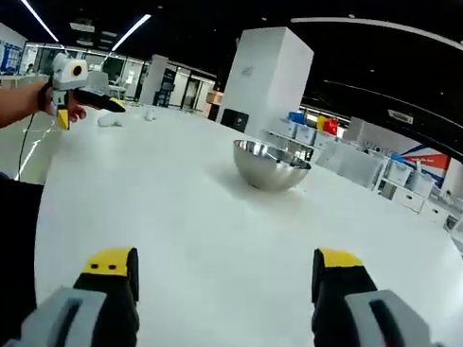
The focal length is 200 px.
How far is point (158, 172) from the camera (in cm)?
40.9
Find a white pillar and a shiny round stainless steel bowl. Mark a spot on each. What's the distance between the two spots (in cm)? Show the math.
White pillar: at (271, 64), depth ≈ 295.2 cm
Shiny round stainless steel bowl: at (269, 168), depth ≈ 40.6 cm
Difference across the image ≈ 164.8 cm
Depth difference = 295.2 - 40.6 = 254.6 cm
Distance = √(difference across the image² + depth difference²) = √(164.8² + 254.6²) = 303.3 cm
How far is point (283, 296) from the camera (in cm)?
17.2
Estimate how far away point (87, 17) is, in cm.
351.0
